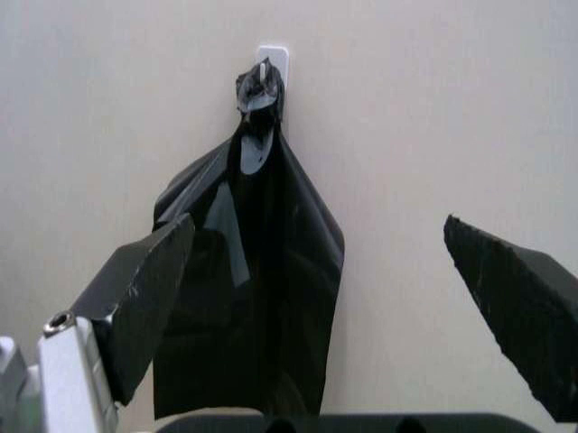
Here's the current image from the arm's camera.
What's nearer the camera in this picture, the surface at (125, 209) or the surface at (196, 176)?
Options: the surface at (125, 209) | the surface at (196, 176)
the surface at (196, 176)

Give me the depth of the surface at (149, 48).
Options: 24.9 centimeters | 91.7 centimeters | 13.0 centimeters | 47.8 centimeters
47.8 centimeters

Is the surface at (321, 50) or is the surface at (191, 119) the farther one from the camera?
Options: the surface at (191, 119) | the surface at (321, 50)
the surface at (191, 119)

